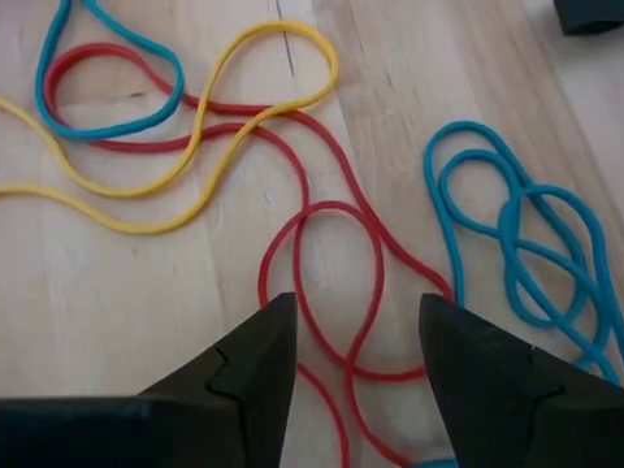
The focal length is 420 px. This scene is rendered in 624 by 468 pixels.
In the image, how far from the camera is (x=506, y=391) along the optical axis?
65 millimetres

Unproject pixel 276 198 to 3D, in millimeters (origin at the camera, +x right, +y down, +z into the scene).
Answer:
(-10, -10, 119)

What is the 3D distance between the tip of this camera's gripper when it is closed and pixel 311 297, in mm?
14

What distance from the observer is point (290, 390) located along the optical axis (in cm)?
9.3

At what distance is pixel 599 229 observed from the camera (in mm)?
119

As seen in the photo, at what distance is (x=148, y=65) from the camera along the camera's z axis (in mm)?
126

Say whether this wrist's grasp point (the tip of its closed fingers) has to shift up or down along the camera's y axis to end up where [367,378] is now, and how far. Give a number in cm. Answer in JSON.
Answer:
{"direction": "down", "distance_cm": 1.8}

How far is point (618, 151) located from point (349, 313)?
10.2cm

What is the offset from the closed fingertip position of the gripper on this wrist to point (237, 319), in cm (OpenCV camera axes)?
(-3.2, 0.2, 0.2)

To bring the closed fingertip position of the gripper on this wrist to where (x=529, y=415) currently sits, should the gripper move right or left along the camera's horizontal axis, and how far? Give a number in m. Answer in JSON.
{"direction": "right", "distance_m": 0.018}

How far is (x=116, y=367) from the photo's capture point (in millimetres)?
106

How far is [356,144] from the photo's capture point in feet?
0.411

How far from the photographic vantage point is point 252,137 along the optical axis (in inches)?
4.86

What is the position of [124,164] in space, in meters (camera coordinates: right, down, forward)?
(-0.052, -0.019, 0.119)

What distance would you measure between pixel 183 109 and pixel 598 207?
0.422 ft

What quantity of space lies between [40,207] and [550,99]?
0.156 metres

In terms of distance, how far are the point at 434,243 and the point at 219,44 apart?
89 mm

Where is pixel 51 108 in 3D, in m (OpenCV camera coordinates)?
(-0.073, -0.035, 0.120)

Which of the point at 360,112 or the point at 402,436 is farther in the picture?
the point at 360,112

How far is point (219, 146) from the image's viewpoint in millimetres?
122

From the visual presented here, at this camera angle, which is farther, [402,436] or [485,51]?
[485,51]

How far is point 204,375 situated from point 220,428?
0.054 feet

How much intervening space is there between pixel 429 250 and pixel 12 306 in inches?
4.37

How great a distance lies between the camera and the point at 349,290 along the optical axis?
4.51 inches
